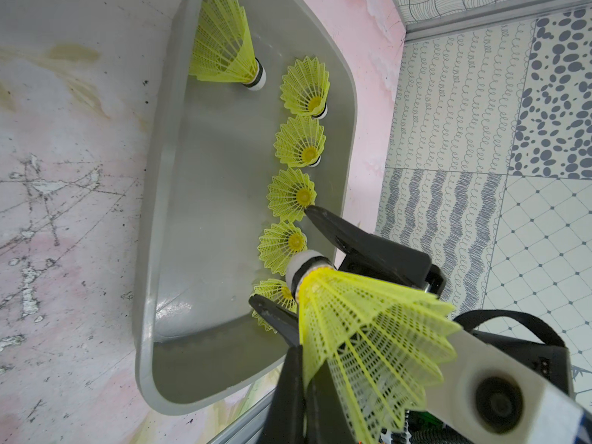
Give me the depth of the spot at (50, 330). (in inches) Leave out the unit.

7.3

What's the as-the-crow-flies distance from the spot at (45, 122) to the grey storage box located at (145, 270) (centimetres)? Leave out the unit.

10.8

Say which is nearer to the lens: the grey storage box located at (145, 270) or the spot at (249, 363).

grey storage box located at (145, 270)

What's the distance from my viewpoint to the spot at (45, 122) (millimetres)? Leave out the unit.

165

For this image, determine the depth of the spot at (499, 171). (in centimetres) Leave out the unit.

57.6

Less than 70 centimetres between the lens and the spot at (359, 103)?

yes

